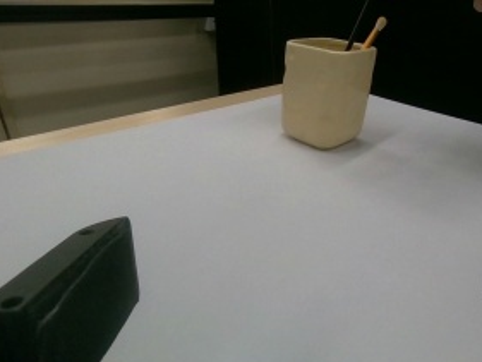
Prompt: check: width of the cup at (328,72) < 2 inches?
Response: no

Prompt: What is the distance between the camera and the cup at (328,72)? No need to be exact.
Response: about 15 inches

